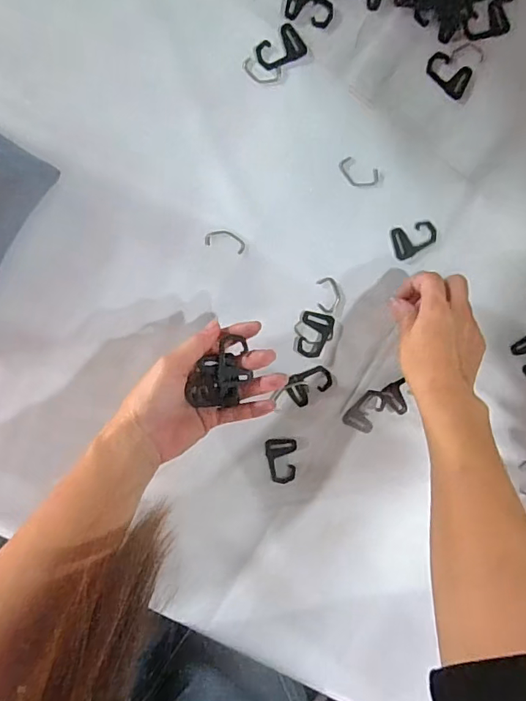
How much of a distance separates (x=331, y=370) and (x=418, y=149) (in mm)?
220

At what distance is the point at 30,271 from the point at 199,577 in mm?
317

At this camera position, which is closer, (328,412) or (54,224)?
(54,224)

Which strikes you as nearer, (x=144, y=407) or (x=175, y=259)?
(x=144, y=407)

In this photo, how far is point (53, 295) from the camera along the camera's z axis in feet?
1.37

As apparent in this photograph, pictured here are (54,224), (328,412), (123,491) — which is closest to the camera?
(123,491)

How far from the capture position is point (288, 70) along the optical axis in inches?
16.90

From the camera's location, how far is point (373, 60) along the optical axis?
1.428 ft

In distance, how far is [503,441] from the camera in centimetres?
49.3

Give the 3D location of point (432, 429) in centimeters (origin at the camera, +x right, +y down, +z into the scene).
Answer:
(12.9, 6.0, 36.9)

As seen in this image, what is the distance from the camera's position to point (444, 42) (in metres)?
0.44

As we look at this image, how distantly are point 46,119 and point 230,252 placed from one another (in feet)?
0.60

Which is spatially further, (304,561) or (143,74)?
(304,561)

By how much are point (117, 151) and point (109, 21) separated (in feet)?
0.35

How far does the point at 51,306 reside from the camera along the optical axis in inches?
16.49

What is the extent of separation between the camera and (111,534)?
1.061 ft

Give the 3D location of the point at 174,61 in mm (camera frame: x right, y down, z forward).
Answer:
(-76, -248, 414)

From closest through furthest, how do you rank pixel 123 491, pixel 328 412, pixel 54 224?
pixel 123 491, pixel 54 224, pixel 328 412

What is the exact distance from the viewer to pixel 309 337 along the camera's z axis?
0.45 meters

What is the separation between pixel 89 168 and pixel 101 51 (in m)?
0.10

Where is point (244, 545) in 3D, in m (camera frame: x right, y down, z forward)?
(-0.017, 0.186, 0.465)

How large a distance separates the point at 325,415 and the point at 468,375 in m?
0.14

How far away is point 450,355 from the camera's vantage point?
38.3 centimetres
